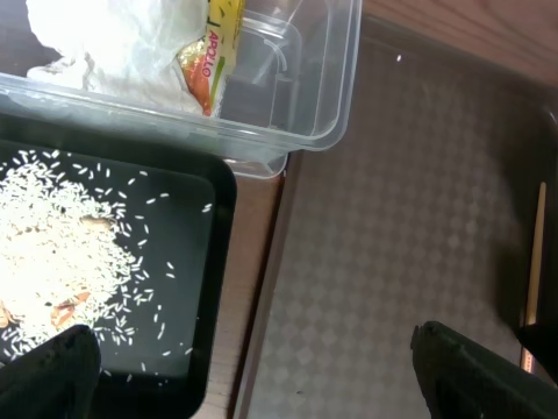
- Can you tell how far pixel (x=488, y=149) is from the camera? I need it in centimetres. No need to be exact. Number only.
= 39
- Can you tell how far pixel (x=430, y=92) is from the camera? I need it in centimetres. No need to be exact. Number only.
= 38
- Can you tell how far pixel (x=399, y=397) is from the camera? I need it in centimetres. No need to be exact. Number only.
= 34
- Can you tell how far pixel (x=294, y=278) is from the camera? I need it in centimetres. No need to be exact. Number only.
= 32
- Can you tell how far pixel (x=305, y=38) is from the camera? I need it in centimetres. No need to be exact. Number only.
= 32
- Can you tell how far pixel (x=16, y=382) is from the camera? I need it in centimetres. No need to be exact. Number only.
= 6
